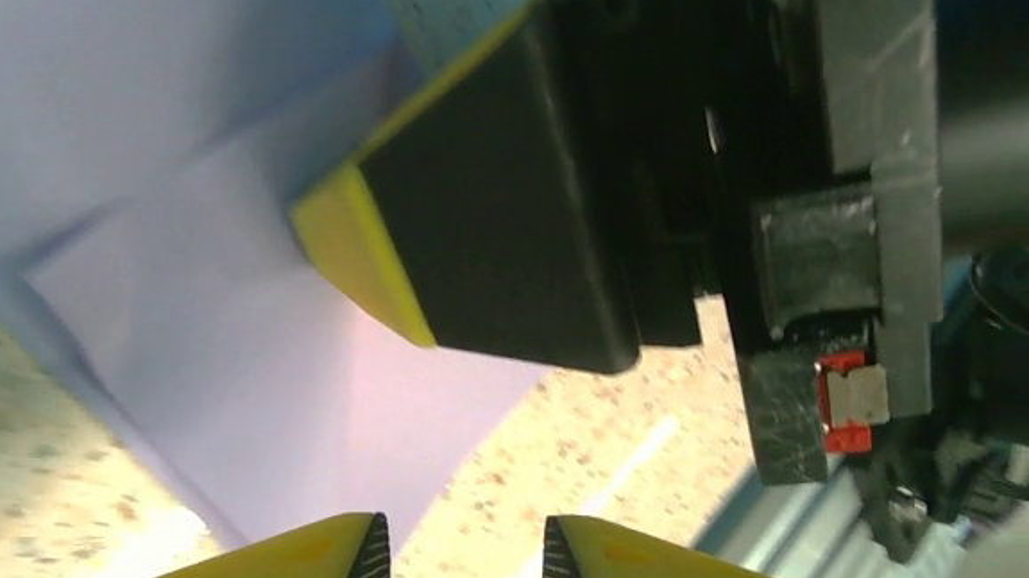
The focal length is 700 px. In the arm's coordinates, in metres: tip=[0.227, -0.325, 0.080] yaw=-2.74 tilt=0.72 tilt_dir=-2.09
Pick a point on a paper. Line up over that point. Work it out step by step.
Paper: pixel (242, 348)
Going straight down, the gripper lands at: (286, 435)
Offset right in the image ≈ -0.009 m
Offset up in the image ≈ 0.019 m
Image right, in the arm's axes = (cos(yaw), sin(yaw)) = (cos(-2.74), sin(-2.74)) = (-0.920, -0.391)
Image up, in the arm's axes = (-sin(yaw), cos(yaw)) = (0.391, -0.920)
Move = offset right × image right + offset up × image up = -0.009 × (-0.920, -0.391) + 0.019 × (0.391, -0.920) = (0.016, -0.014) m
Goal = tip + move = (0.227, -0.325) + (0.016, -0.014) = (0.243, -0.339) m
Length of the move = √(0.016² + (-0.014)²) = 0.021 m
Already lined up (within 0.02 m)? 0.021 ≥ 0.02, so no
